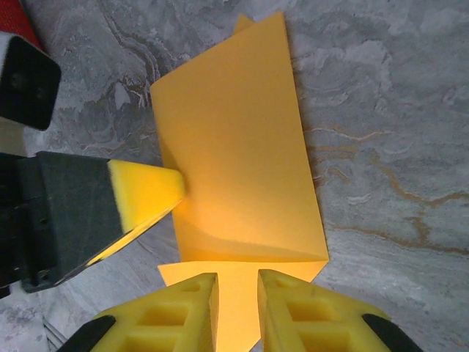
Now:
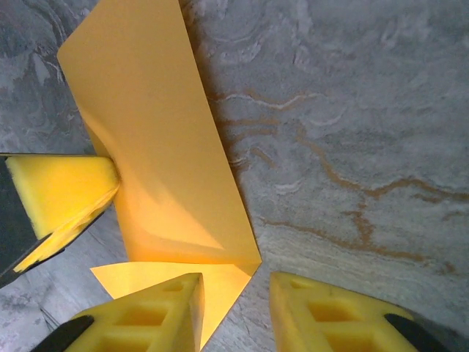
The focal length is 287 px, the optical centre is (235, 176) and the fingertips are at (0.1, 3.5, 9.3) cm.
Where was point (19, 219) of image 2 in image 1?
[109, 213]
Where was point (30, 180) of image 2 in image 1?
[124, 180]
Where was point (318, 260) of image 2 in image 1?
[380, 257]
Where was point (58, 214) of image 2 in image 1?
[141, 213]
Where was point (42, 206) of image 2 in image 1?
[130, 204]
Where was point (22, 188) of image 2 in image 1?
[117, 187]
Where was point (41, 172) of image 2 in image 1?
[133, 176]
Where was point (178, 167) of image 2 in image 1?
[258, 181]
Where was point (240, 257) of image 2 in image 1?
[308, 256]
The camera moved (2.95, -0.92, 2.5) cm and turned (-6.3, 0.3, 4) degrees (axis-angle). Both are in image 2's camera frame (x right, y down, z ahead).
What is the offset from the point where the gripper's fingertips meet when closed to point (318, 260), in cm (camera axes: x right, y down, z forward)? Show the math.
In image 1: (380, 257)
Lens distortion: small
Corrected for the turn = (380, 257) rotated by (6.3, -0.3, -4) degrees = (379, 214)
Disparity in x = 379 - 318 = 61 px
Pixels from centre = 379 - 235 = 144 px
Depth = (focal length * move right - pixels from centre * move ahead) / disparity = (287 * 2.95 - 144 * 2.5) / 61 = (846.65 - 360) / 61 = 486.65 / 61 = 8.0 cm
Right of the camera = (x - centre x) * depth / focal length = (318 - 235) * 8.0 / 287 = 2.3 cm
Down from the camera = (y - centre y) * depth / focal length = (260 - 176) * 8.0 / 287 = 2.3 cm
Offset = (right, down, depth) - fingertips = (2.3, 2.3, 8.0) - (0.1, 3.5, 9.3) = (2.2, -1.2, -1.3) cm
Between the fingers? maybe
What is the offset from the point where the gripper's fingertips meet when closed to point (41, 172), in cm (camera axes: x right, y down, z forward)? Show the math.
In image 1: (133, 176)
Lens distortion: small
Corrected for the turn = (133, 176) rotated by (6.3, -0.3, -4) degrees = (130, 152)
Disparity in x = 130 - 41 = 89 px
Pixels from centre = 130 - 235 = -105 px
Depth = (focal length * move right - pixels from centre * move ahead) / disparity = (287 * 2.95 - (-105) * 2.5) / 89 = (846.65 - (-262.5)) / 89 = 1109.15 / 89 = 12.5 cm
Right of the camera ≈ -8.6 cm
Down from the camera ≈ -0.2 cm
Offset = (right, down, depth) - fingertips = (-8.6, -0.2, 12.5) - (0.1, 3.5, 9.3) = (-8.7, -3.7, 3.2) cm
Between the fingers? no
